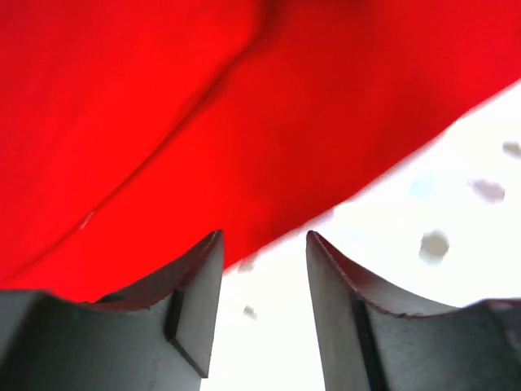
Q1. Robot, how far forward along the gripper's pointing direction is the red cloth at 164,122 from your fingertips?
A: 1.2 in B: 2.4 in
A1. B

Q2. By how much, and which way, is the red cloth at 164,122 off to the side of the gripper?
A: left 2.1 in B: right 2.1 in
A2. A

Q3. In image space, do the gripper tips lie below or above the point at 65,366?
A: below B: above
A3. B

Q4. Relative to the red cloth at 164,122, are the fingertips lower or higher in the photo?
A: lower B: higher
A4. A

